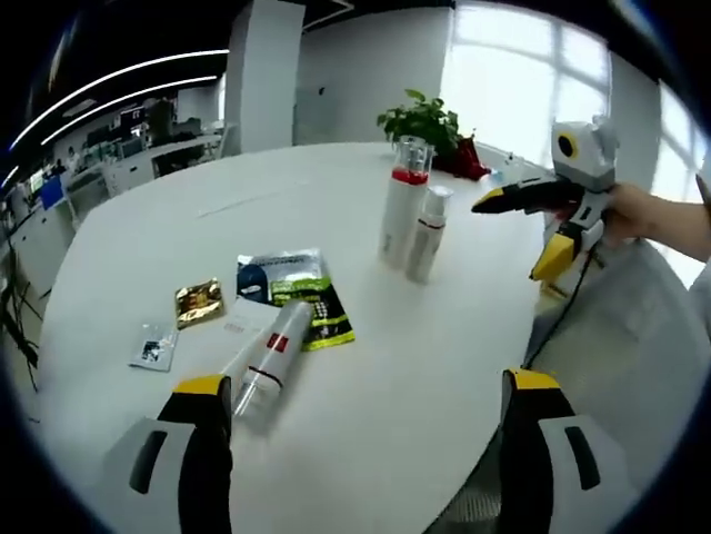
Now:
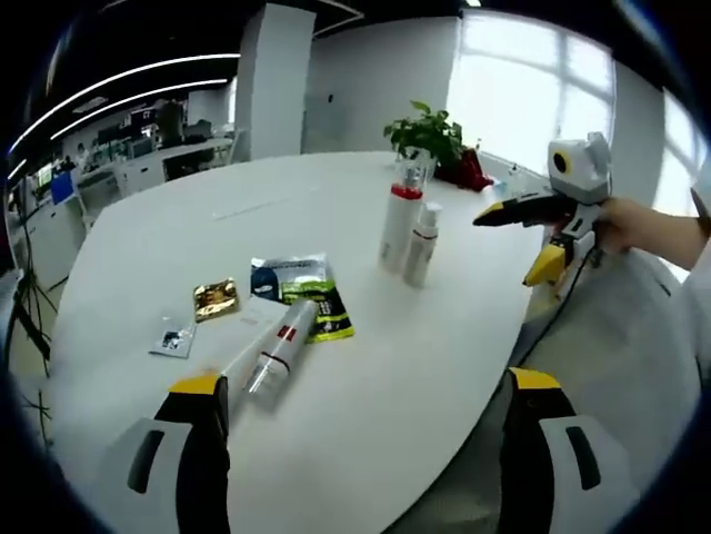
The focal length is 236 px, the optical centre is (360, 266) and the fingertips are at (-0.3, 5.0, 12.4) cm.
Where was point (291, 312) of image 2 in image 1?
[282, 315]
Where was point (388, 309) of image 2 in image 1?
[390, 309]
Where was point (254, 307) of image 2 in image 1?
[240, 312]
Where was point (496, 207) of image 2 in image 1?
[495, 193]
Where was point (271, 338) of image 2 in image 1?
[259, 349]
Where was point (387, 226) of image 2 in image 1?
[387, 216]
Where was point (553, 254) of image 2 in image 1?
[562, 245]
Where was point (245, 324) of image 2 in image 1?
[230, 332]
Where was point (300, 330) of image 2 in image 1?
[292, 338]
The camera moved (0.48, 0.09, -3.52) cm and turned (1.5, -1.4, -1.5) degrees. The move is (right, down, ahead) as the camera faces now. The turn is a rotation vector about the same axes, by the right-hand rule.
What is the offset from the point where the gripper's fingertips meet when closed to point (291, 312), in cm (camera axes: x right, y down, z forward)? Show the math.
Match in image 1: (282, 315)
Lens distortion: small
Corrected for the turn = (282, 315) rotated by (-1.5, 1.4, 1.5) degrees = (287, 319)
Shift in y = 319 - 312 = 7 px, too small to triangulate
Depth by eye: about 23.5 cm
Right of the camera: about -7.2 cm
Down from the camera: about 4.7 cm
Offset = (right, down, depth) - fingertips = (-7.2, 4.7, 23.5) - (-0.3, 5.0, 12.4) = (-6.9, -0.3, 11.1) cm
Between the fingers? no
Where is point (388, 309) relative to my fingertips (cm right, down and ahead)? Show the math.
Match in image 1: (390, 309)
Lens distortion: small
Corrected for the turn = (390, 309) rotated by (-1.5, 1.4, 1.5) degrees = (395, 316)
Shift in x = 395 - 388 = 7 px, too small to triangulate
Depth by eye: about 30.0 cm
Right of the camera = (x - centre x) * depth / focal length = (388 - 360) * 30.0 / 236 = 3.6 cm
Down from the camera = (y - centre y) * depth / focal length = (309 - 266) * 30.0 / 236 = 5.5 cm
Offset = (right, down, depth) - fingertips = (3.6, 5.5, 30.0) - (-0.3, 5.0, 12.4) = (3.9, 0.5, 17.6) cm
Between the fingers? no
